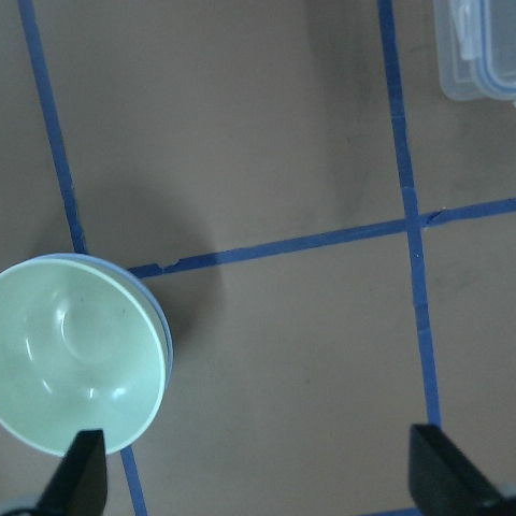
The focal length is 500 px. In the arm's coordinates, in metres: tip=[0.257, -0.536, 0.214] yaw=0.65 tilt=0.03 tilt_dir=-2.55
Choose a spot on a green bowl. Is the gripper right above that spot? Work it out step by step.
Green bowl: pixel (70, 341)
Spot straight below the gripper: (242, 301)
Error right in the image: about -0.131 m
Error up in the image: about -0.026 m
Image right, in the arm's axes = (cos(yaw), sin(yaw)) = (cos(0.65), sin(0.65)) = (0.796, 0.605)
Image up, in the arm's axes = (-sin(yaw), cos(yaw)) = (-0.605, 0.796)
Move = error right * image right + error up * image up = -0.131 * (0.796, 0.605) + (-0.026) * (-0.605, 0.796) = (-0.089, -0.100) m
Target = tip + move = (0.257, -0.536) + (-0.089, -0.100) = (0.168, -0.636) m
Length of the move = sqrt((-0.089)^2 + (-0.100)^2) = 0.134 m
Lined up (within 0.02 m)? 0.134 >= 0.02, so no
